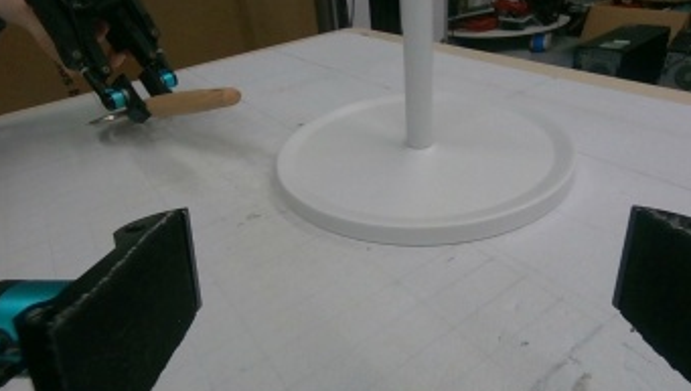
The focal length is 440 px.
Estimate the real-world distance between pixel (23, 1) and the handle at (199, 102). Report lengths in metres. 0.166 m.
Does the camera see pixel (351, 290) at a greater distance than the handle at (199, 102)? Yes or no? No.
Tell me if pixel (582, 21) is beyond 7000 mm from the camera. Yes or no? No.
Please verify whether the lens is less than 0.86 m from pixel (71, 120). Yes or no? Yes.
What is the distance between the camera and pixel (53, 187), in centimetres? 35.2 cm.
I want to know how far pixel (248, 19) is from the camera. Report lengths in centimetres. 192.4 cm.
